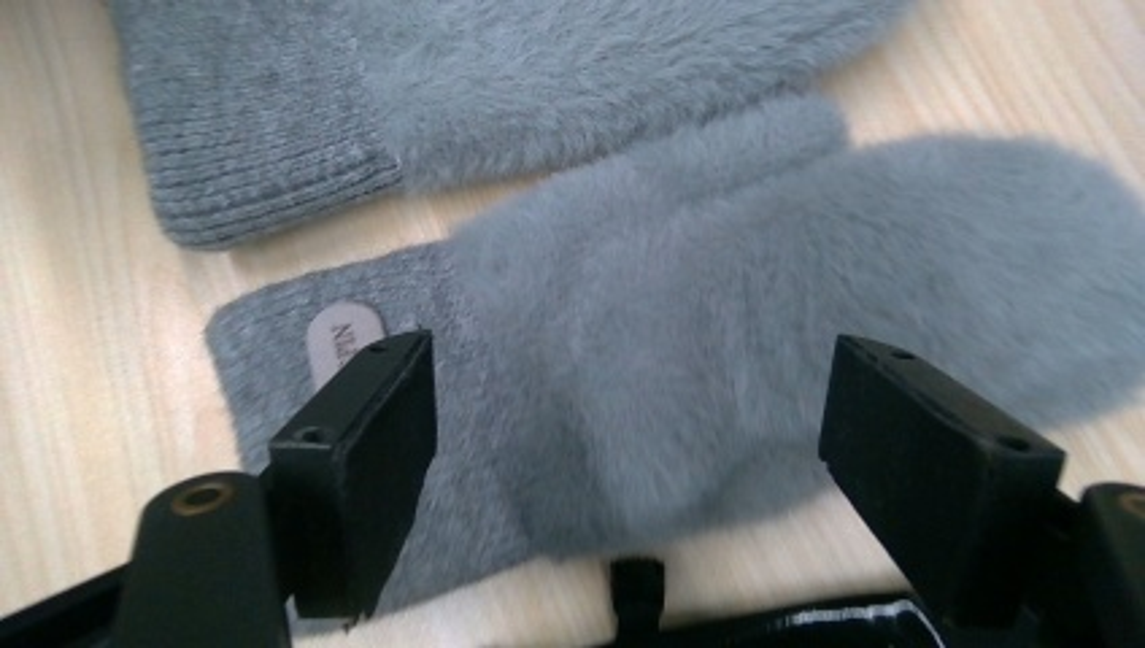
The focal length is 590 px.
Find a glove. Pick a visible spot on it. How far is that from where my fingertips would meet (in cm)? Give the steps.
Where the fingertips would meet: pixel (618, 358), depth ≈ 11.2 cm
Glove: pixel (638, 303), depth ≈ 14.3 cm
Forward = object depth - fingertip depth = 14.3 - 11.2 = 3.1 cm
Right of the fingertips ≈ 0.7 cm
Down from the fingertips ≈ -1.1 cm
Total distance = √(forward² + right² + down²) = √(3.1² + 0.7² + (-1.1)²) = 3.4 cm
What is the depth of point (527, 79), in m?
0.15
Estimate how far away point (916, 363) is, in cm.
8.5
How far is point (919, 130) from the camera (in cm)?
17.4
